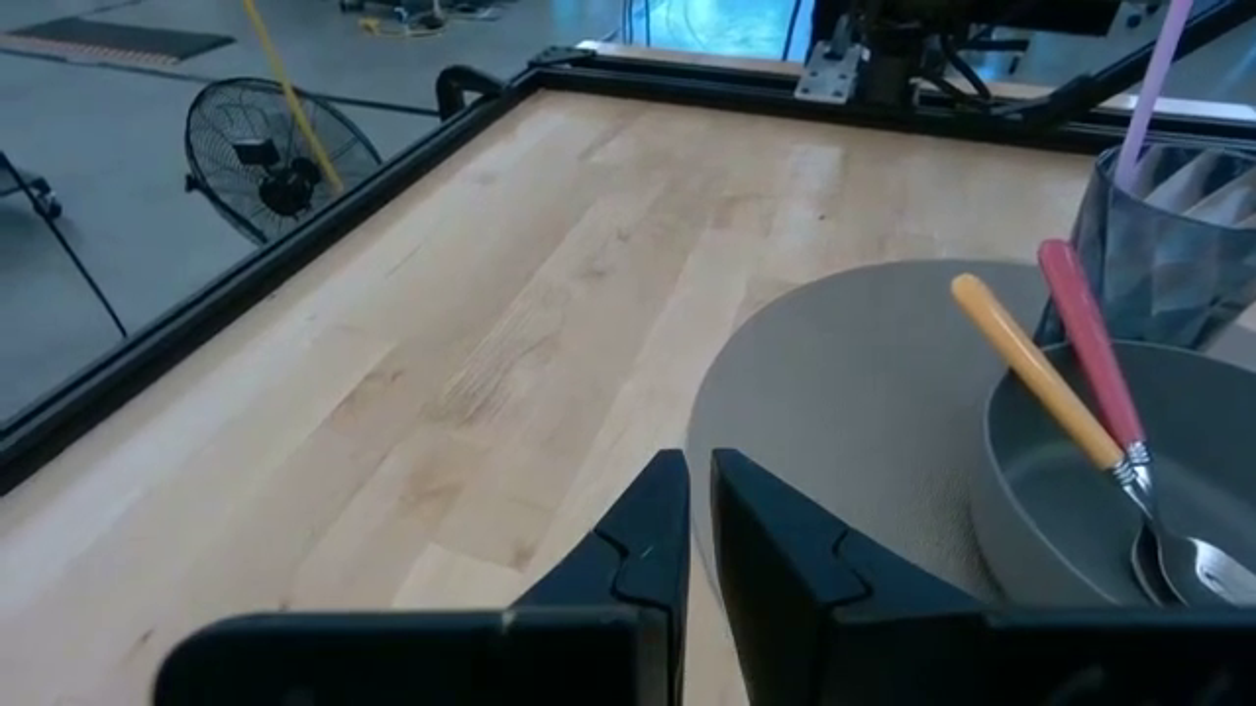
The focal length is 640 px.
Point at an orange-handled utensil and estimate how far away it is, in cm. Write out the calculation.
Location: (1031, 363)
Endpoints: (957, 277), (1114, 466)
Span in the image = sqrt((1114 - 957)^2 + (466 - 277)^2) = 246 px
Real span: about 9.8 cm
Depth = focal length * real span / span in the image = 640 * 9.8 / 246 = 25.5 cm
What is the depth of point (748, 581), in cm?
8.2
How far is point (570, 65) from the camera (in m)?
0.715
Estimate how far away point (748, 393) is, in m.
0.349
